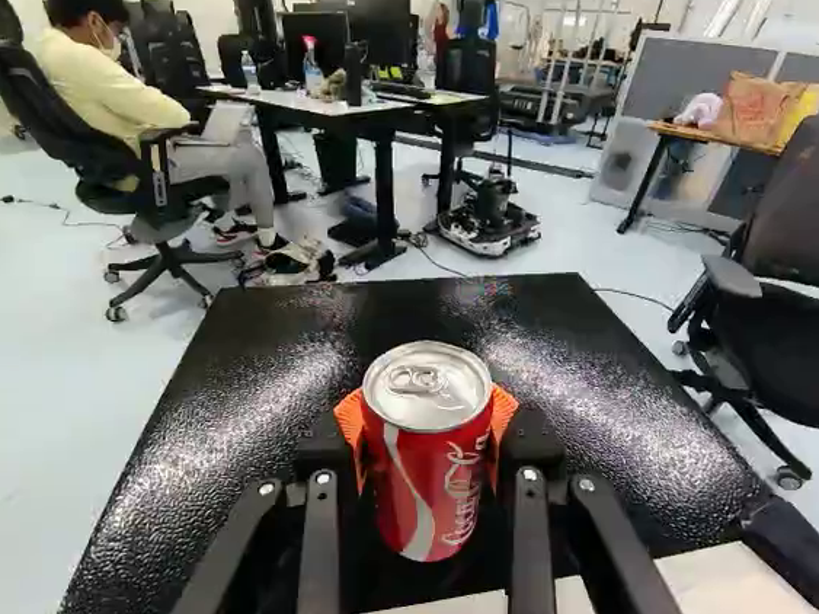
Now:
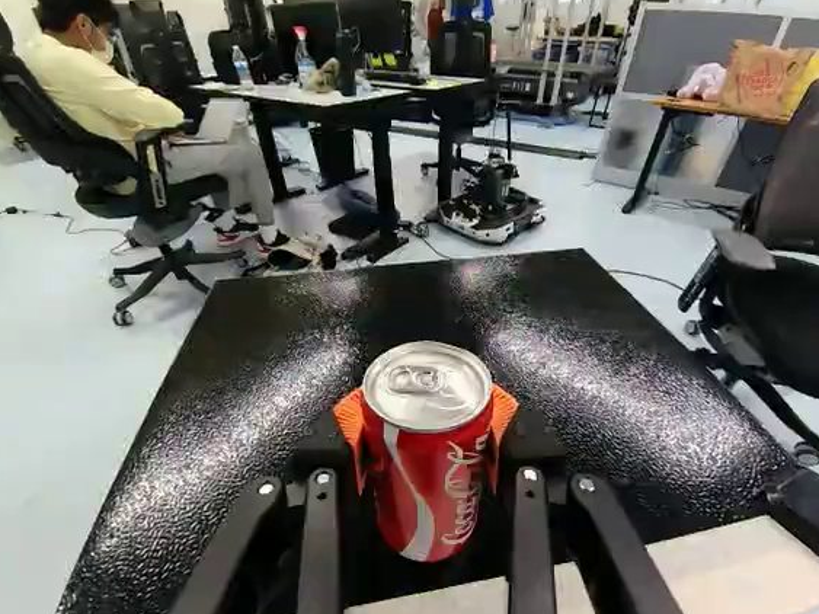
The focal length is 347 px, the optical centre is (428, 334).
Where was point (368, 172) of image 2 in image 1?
[369, 180]
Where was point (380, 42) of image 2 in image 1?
[387, 55]
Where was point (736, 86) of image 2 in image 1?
[731, 116]
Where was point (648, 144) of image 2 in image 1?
[643, 168]
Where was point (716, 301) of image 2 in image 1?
[704, 325]
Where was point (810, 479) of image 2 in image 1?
[782, 508]
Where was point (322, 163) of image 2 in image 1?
[323, 169]
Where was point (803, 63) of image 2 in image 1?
[796, 97]
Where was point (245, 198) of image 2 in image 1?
[245, 200]
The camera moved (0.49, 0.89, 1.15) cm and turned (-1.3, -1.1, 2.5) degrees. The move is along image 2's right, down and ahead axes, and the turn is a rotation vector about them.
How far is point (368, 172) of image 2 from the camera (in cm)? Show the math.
Same point in image 1: (369, 180)
Lens distortion: small
Without the rotation = (369, 180) rotated by (1.3, 1.1, -2.5) degrees = (368, 174)
Parallax in y = 174 − 172 = 2 px, too small to triangulate
Depth ≈ 339.8 cm
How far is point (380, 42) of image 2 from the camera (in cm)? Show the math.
Same point in image 1: (387, 55)
Lens distortion: small
Without the rotation = (387, 55) rotated by (1.3, 1.1, -2.5) degrees = (381, 44)
Parallax in y = 44 − 42 = 2 px, too small to triangulate
Depth ≈ 170.6 cm
